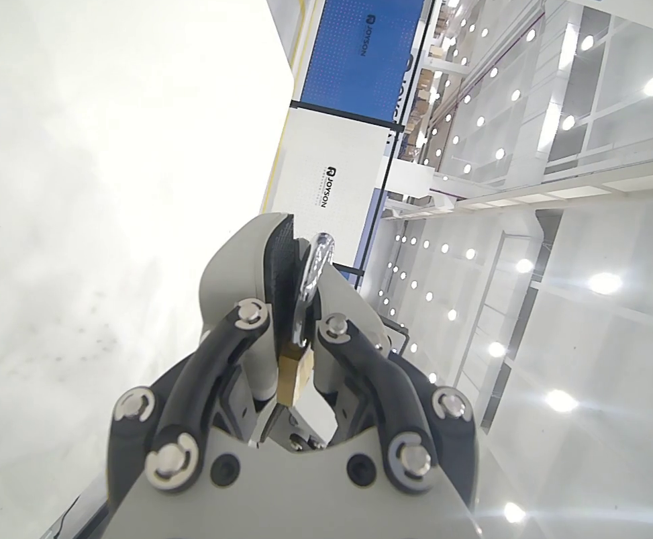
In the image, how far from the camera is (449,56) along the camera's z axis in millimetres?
5740

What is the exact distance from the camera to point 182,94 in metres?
0.261

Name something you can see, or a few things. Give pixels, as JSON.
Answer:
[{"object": "silver shackle", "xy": [313, 270]}]

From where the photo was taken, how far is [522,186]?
4962 millimetres

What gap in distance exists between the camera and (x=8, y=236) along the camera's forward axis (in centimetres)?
15.0

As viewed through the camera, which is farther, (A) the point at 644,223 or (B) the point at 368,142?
(A) the point at 644,223

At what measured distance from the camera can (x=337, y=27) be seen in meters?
2.705

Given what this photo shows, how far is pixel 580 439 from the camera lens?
14.689 feet

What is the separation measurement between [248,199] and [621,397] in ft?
18.109

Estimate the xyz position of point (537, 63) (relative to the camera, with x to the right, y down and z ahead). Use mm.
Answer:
(3253, -3152, 4765)

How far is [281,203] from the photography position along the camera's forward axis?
3111mm

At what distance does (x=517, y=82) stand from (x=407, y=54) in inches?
140.03

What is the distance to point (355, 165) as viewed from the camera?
2952 millimetres

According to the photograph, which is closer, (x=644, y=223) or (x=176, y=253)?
(x=176, y=253)

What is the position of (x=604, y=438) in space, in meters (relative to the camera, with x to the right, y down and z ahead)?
(3.560, 2.172, 4.228)

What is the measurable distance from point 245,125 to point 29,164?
0.324 m

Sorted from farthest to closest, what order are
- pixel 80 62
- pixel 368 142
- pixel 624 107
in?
pixel 624 107 → pixel 368 142 → pixel 80 62

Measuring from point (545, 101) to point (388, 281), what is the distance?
4.106 metres
